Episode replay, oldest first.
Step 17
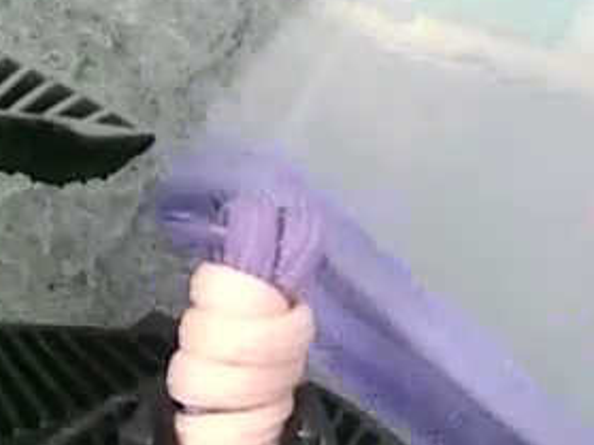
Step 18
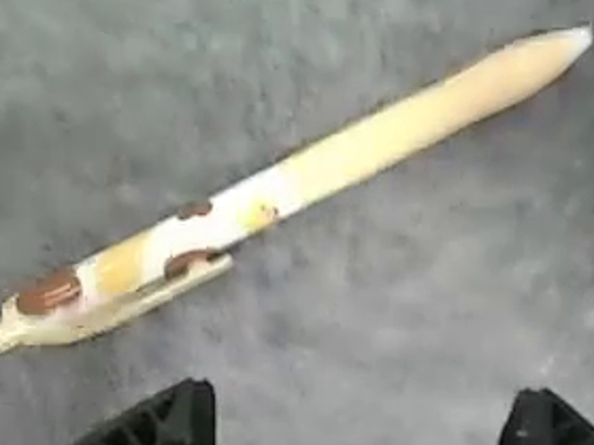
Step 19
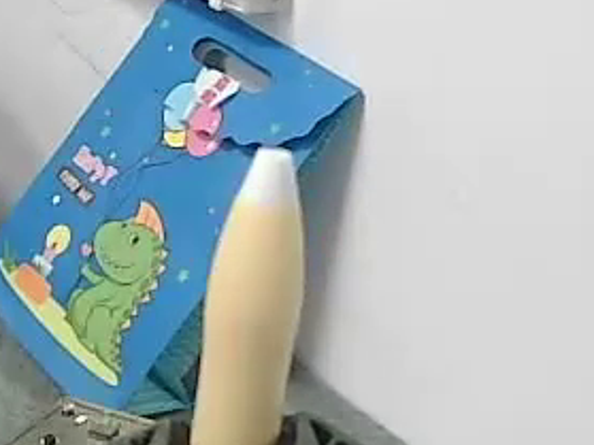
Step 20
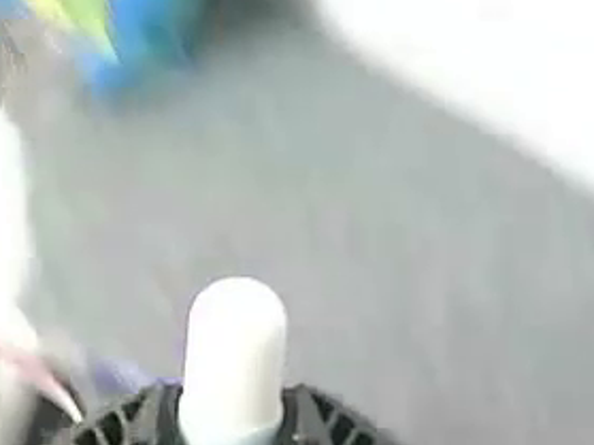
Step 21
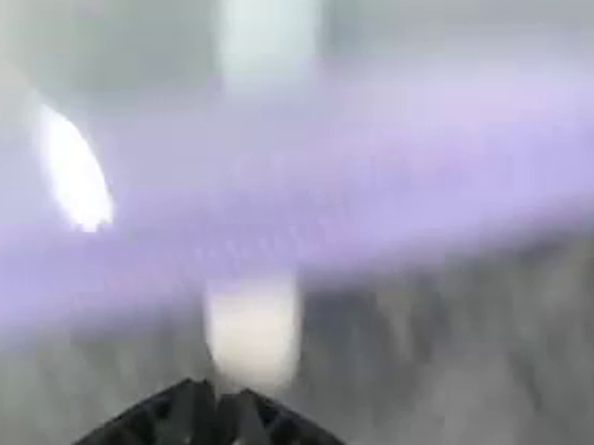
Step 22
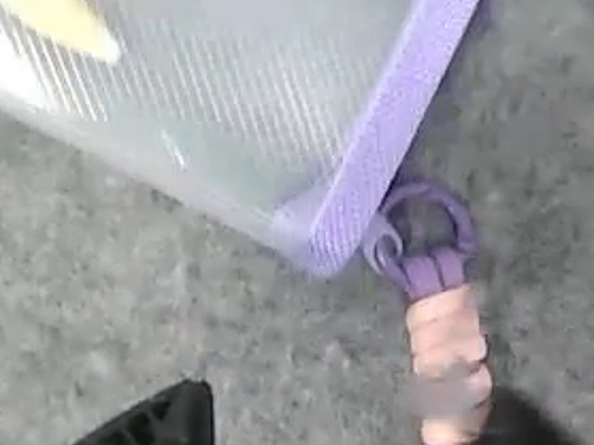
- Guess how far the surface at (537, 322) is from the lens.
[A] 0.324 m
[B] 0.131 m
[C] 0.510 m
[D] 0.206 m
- [D] 0.206 m
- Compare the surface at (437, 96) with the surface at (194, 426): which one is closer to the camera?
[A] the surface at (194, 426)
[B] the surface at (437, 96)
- [A] the surface at (194, 426)
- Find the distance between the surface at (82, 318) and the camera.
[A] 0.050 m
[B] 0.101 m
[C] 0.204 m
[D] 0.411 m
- [C] 0.204 m
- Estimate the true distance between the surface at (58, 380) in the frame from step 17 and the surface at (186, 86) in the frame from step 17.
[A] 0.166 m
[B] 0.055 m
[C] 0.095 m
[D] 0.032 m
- [A] 0.166 m
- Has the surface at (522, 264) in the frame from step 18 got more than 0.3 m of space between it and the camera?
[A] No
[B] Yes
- [A] No
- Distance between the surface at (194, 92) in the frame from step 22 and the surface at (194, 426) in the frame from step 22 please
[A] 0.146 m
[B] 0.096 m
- [B] 0.096 m
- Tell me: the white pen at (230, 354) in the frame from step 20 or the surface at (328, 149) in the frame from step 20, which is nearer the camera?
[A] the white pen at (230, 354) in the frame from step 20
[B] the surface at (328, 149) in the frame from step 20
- [A] the white pen at (230, 354) in the frame from step 20
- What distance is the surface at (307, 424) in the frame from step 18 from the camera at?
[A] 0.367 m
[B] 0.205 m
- [B] 0.205 m
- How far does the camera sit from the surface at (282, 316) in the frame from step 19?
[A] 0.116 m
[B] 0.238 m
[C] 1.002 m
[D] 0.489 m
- [A] 0.116 m
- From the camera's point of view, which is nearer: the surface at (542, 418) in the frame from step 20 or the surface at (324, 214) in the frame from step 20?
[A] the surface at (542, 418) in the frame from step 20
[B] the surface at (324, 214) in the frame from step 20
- [A] the surface at (542, 418) in the frame from step 20
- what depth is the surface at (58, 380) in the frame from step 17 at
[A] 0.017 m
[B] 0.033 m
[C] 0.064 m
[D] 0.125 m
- [D] 0.125 m
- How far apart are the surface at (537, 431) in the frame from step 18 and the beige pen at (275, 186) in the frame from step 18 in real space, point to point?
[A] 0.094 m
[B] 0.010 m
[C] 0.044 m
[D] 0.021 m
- [A] 0.094 m
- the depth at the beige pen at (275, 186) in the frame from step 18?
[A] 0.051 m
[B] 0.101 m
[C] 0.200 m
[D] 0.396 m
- [C] 0.200 m
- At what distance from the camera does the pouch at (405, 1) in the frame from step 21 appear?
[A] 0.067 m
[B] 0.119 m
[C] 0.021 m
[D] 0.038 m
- [B] 0.119 m
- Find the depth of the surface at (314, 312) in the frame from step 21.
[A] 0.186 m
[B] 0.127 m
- [B] 0.127 m
